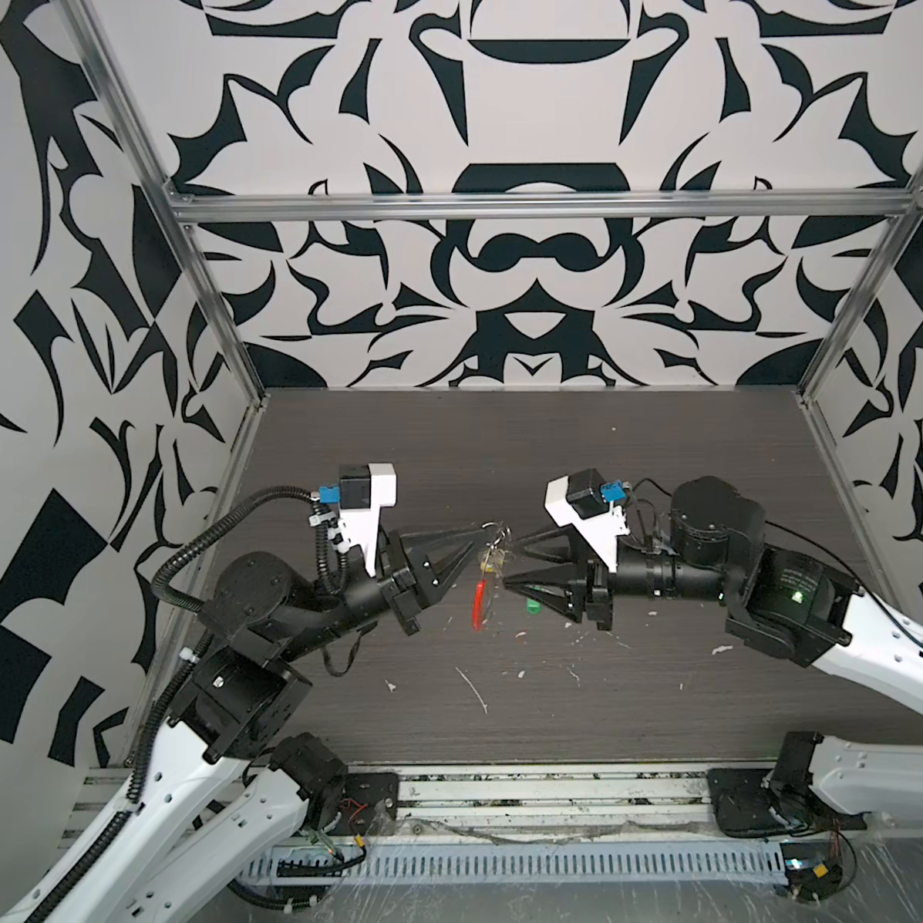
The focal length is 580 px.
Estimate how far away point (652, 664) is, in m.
0.871
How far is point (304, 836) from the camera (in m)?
0.722
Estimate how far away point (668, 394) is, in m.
1.236
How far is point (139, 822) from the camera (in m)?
0.429
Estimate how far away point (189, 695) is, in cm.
46.8
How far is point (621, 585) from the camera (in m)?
0.517
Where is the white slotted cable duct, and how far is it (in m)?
(262, 861), 0.716 m
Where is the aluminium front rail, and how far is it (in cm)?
(497, 799), 76.1 cm
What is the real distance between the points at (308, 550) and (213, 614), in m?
0.082
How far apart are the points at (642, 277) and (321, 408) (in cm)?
71.6
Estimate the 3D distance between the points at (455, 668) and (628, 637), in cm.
26.8
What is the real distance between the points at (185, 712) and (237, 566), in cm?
13.0
